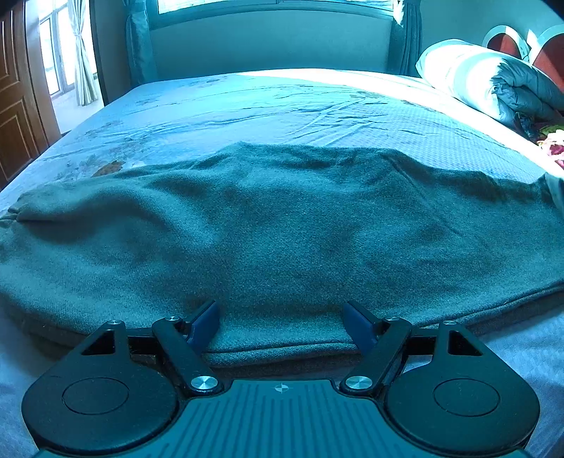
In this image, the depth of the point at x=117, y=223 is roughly 19.4 cm.
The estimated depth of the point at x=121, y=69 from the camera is 115.8 cm.
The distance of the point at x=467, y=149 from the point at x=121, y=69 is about 182.8 cm.
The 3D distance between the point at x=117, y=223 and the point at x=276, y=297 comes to 15.2 cm.
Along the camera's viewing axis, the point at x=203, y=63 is 127.7 cm out.
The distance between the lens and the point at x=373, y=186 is 22.2 cm.
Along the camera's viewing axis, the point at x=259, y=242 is 18.2 cm out.
